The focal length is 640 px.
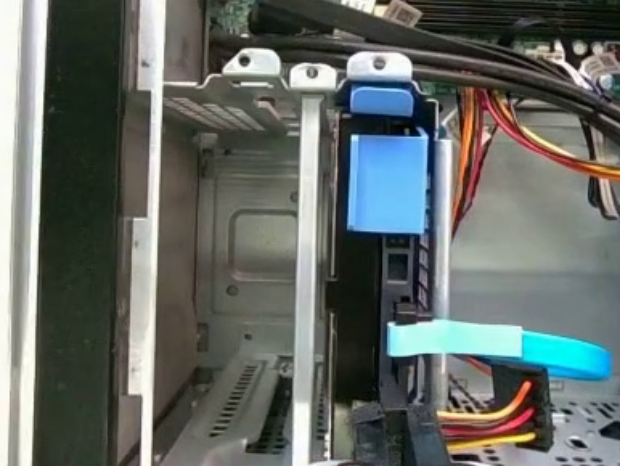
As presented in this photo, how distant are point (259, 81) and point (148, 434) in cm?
9.6

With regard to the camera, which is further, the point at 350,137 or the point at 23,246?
the point at 23,246

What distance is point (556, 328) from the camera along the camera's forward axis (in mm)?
324

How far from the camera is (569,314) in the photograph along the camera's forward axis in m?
0.323

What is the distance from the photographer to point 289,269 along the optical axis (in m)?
0.326

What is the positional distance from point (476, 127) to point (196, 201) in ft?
0.473

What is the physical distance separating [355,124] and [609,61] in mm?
174

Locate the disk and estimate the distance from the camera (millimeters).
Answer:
(387, 188), 168 millimeters

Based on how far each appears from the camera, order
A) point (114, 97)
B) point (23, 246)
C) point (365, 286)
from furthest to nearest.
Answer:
1. point (23, 246)
2. point (365, 286)
3. point (114, 97)

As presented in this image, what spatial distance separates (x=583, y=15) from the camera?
0.291m

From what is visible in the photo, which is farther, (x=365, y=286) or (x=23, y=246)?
(x=23, y=246)

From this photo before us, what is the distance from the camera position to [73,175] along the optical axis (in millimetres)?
155

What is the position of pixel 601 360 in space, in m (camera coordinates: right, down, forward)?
(0.079, 0.034, 0.168)

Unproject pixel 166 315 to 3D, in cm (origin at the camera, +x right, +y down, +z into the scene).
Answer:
(-5.6, 3.2, 25.8)

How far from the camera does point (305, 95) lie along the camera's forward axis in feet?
0.561

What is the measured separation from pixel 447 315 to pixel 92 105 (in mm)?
108

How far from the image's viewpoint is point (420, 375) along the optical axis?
0.182m

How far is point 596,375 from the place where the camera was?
0.168 metres
